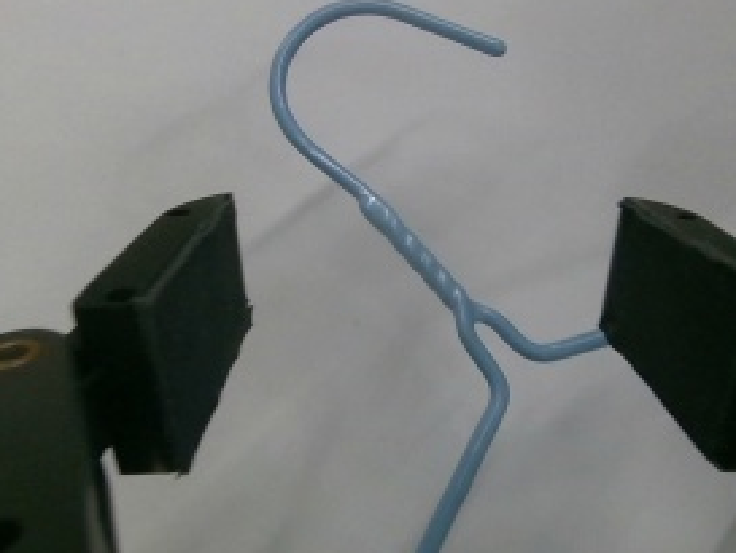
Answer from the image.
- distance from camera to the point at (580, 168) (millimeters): 212
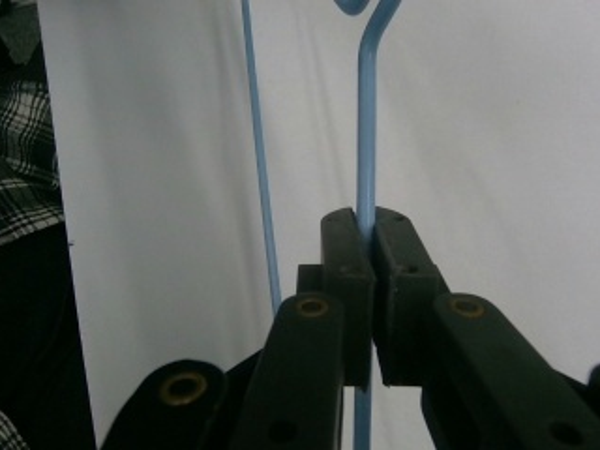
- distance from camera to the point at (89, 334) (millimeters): 237
